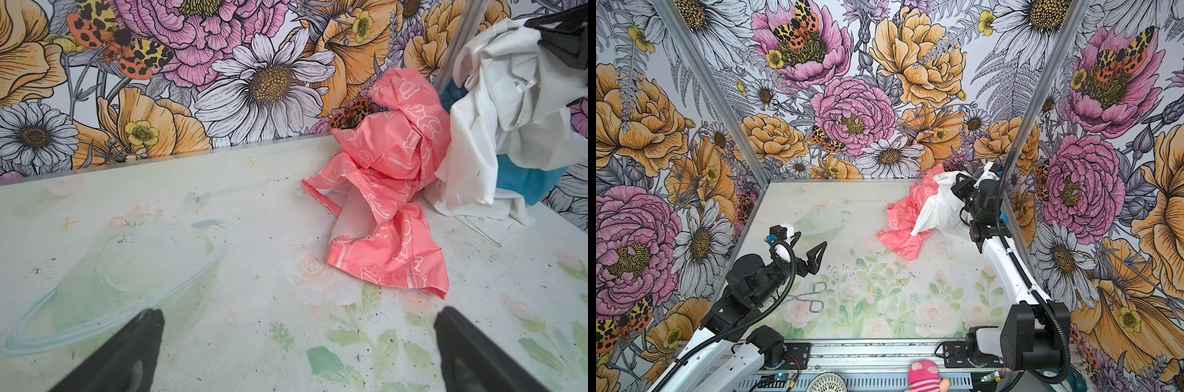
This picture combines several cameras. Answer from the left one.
What's the fingertip-to-target distance if the target is the white cloth at [489, 132]? Use a full sentence.
Answer: The distance from the fingertips to the white cloth at [489, 132] is 431 millimetres.
